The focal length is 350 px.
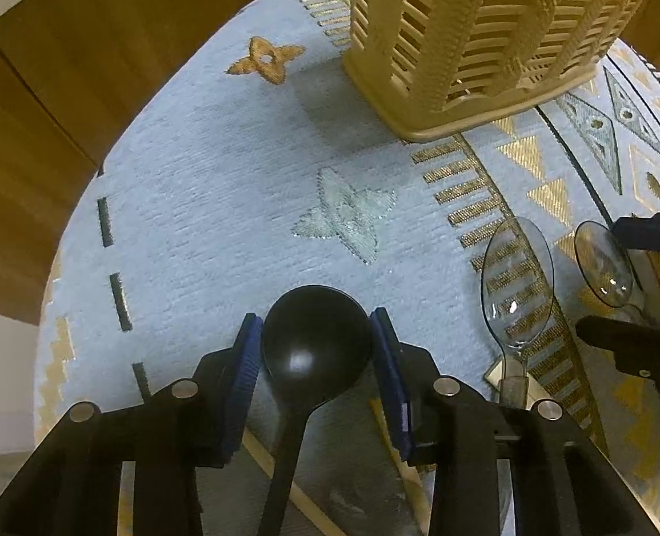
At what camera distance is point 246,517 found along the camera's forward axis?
0.110 metres

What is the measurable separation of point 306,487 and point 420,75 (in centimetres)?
16.0

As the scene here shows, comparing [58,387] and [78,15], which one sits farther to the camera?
[78,15]

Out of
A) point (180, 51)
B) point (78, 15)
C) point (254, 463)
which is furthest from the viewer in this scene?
point (180, 51)

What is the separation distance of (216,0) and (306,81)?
0.168 metres

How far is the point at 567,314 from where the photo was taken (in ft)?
0.426

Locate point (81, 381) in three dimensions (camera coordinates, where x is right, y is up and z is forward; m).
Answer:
(-0.109, -0.053, 0.122)

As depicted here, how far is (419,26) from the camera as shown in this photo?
9.8 centimetres

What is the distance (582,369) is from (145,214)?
0.209 m

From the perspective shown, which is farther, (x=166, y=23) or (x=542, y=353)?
(x=166, y=23)

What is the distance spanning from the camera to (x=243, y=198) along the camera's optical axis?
0.143 m

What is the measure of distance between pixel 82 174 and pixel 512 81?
417 mm

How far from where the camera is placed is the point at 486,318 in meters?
0.130

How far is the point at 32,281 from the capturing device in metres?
0.424

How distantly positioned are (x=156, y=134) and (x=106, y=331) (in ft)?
0.326

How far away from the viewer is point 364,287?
0.133m

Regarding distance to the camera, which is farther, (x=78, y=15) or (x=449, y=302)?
(x=78, y=15)

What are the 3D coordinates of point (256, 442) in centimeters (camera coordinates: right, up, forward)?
(-2.7, -6.6, 11.8)

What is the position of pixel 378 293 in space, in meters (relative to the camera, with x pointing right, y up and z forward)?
(0.018, -0.010, 0.133)

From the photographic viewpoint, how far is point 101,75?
23.3 cm

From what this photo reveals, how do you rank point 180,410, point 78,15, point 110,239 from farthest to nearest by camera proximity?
point 78,15
point 110,239
point 180,410

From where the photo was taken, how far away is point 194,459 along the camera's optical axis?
2.46 inches

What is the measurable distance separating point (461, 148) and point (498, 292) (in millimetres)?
68
